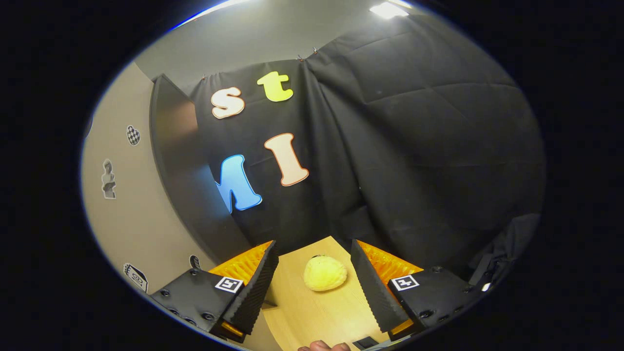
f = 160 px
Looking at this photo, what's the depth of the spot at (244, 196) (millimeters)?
Around 710 millimeters.

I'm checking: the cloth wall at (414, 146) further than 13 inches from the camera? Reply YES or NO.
YES

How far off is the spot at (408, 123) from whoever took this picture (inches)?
It's roughly 20.6 inches from the lens.

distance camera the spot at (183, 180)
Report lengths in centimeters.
Somewhere near 28.0 centimeters.

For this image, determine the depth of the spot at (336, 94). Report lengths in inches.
The spot at (336, 94) sits about 29.6 inches away.

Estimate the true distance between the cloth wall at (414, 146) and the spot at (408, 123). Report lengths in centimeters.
Approximately 11.2 centimeters.

